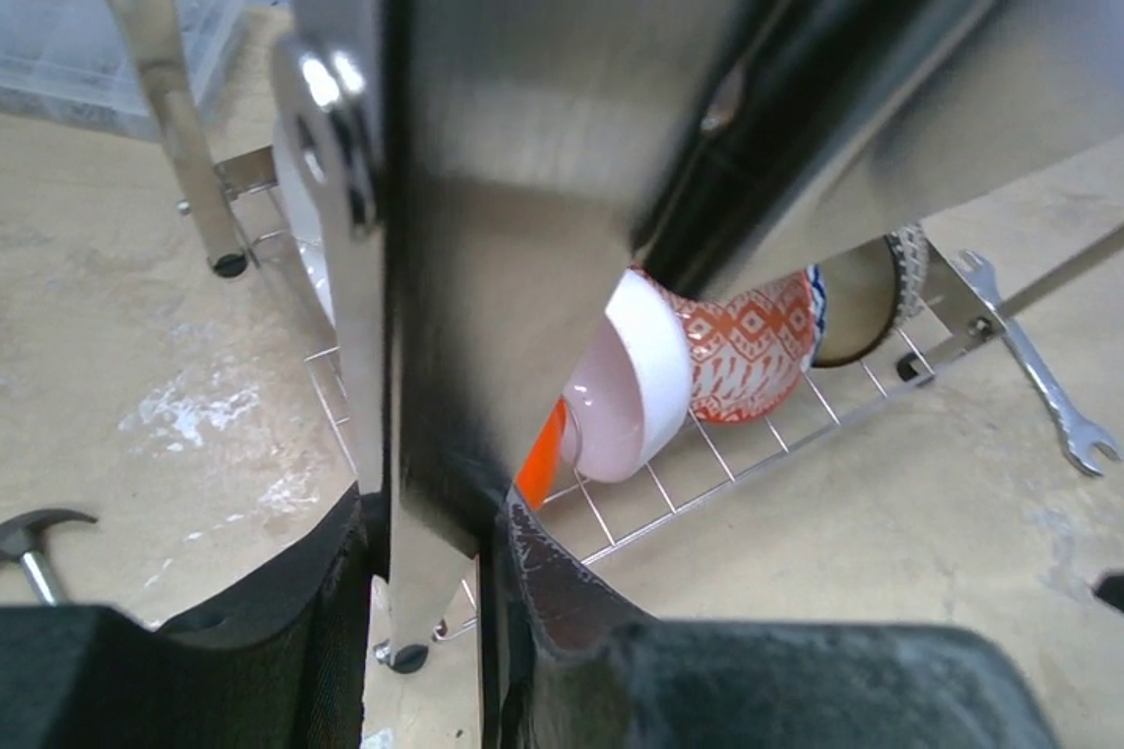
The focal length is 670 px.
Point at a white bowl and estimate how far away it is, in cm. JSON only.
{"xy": [629, 386], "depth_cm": 28.4}
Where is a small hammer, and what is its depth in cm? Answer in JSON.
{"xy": [13, 545], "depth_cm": 33.7}
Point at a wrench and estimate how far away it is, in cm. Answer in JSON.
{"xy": [1084, 436], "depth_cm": 44.1}
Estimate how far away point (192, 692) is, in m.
0.046
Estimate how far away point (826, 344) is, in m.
0.350
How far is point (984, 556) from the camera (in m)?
0.405
